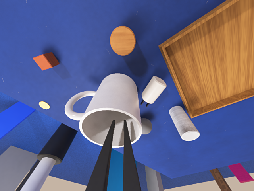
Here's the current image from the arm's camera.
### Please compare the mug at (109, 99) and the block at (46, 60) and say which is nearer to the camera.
The mug.

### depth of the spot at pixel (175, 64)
About 167 millimeters.

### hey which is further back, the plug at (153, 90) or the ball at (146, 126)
The ball.

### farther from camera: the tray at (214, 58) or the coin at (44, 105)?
The coin.

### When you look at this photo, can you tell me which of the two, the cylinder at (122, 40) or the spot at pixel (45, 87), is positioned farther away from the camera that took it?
The spot at pixel (45, 87).

